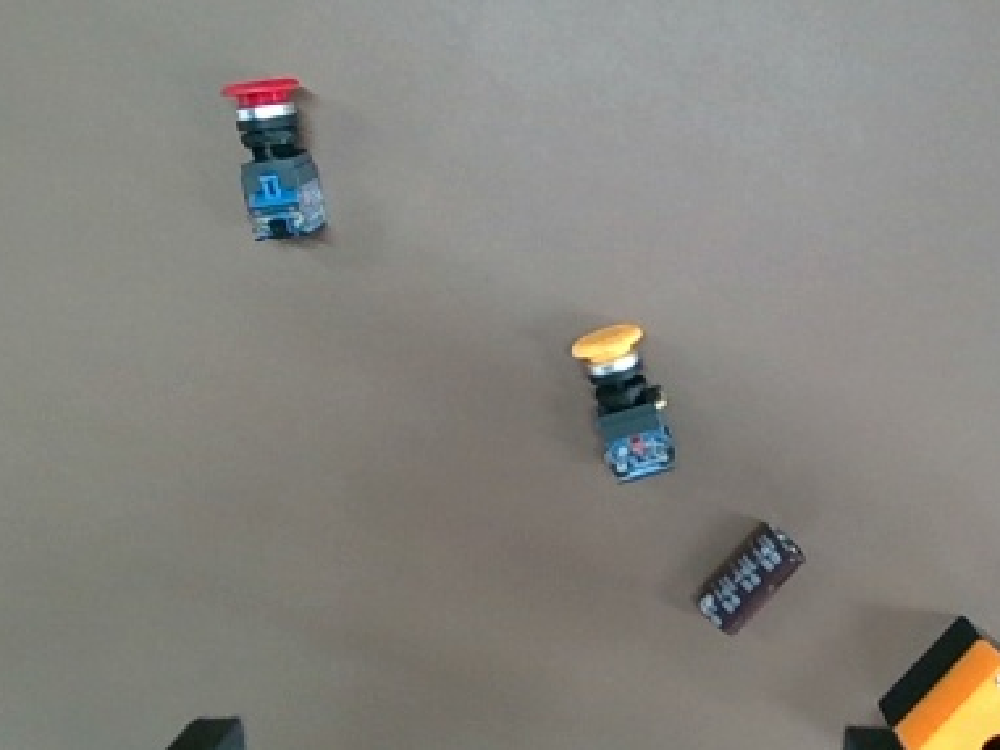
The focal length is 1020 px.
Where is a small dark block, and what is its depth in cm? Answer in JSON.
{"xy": [746, 578], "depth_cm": 56.7}
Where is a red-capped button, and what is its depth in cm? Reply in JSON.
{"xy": [269, 153], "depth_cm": 50.8}
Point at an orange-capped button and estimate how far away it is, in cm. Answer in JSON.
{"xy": [620, 407], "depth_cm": 54.6}
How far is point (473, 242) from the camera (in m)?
0.550
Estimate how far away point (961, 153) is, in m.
0.542
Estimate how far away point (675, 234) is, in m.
0.550
